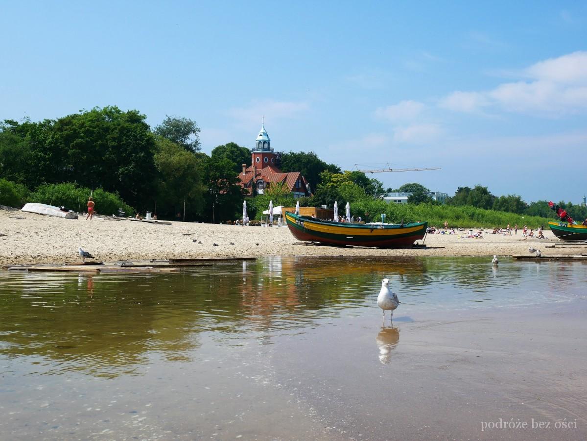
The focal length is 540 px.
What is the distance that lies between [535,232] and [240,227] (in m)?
49.5

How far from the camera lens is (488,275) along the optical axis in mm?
18375

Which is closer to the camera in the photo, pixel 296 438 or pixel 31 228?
pixel 296 438

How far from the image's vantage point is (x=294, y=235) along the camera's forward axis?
33.8 metres

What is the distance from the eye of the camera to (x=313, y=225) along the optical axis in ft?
105

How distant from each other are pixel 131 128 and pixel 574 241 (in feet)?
147

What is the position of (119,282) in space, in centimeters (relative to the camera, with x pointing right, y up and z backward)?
(-450, -162, -1412)

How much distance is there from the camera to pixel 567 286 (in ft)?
50.2

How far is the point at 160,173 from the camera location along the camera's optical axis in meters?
62.9

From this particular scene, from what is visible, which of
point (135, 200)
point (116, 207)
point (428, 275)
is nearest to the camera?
point (428, 275)

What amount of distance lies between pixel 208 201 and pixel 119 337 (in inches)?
2666

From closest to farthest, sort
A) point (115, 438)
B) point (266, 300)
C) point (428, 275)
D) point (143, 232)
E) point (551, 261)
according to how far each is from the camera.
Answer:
point (115, 438) < point (266, 300) < point (428, 275) < point (551, 261) < point (143, 232)

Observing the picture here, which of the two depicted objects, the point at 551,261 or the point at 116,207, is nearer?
the point at 551,261

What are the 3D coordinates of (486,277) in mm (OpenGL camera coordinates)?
(6344, -1855, -17875)

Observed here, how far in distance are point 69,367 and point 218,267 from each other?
13078mm

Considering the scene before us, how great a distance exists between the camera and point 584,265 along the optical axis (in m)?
22.8

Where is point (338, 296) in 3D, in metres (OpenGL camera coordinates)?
(1.06, -1.79, -12.91)

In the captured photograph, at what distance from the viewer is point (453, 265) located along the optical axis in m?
23.0

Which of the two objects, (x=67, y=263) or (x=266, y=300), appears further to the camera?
(x=67, y=263)

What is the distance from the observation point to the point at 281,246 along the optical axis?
3116cm

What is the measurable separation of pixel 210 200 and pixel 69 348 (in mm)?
68685

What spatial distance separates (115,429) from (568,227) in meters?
47.3

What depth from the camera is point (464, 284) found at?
1578cm
